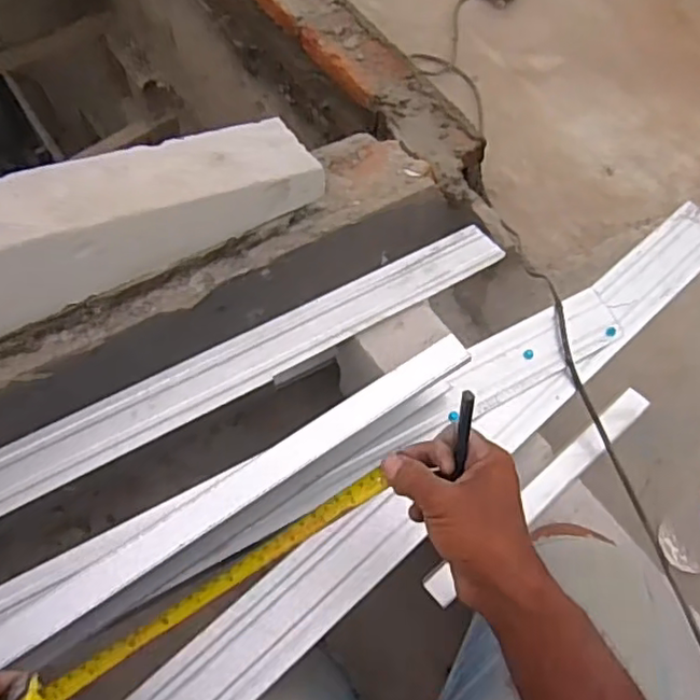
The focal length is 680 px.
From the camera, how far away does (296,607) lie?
1.985 ft

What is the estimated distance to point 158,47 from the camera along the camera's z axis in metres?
1.738

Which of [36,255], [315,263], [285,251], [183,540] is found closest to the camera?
[183,540]

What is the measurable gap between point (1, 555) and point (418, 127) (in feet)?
2.598

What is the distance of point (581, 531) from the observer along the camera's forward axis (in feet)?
1.876

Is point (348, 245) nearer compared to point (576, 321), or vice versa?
point (576, 321)

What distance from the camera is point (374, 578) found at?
624 mm

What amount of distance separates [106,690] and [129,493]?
1.168 feet

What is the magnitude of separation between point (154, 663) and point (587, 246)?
890 millimetres

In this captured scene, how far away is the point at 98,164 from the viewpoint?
0.764m

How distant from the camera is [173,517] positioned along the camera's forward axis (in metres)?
0.540

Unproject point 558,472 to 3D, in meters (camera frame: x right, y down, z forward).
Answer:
(0.225, 0.133, 0.722)

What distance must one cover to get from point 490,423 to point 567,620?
31.4cm

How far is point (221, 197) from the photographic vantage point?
0.777 meters

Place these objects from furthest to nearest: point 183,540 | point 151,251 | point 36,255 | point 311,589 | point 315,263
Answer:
point 315,263, point 151,251, point 36,255, point 311,589, point 183,540

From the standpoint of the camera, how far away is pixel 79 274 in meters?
0.760

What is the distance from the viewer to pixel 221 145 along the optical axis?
808 millimetres

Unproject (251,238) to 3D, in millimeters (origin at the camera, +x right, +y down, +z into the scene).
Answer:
(-118, -133, 847)

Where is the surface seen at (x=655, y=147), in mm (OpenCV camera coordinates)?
(557, -364, 1242)

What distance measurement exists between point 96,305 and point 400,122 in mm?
505

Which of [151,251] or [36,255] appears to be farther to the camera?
[151,251]

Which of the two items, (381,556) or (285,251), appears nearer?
(381,556)

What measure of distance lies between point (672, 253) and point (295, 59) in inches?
27.59
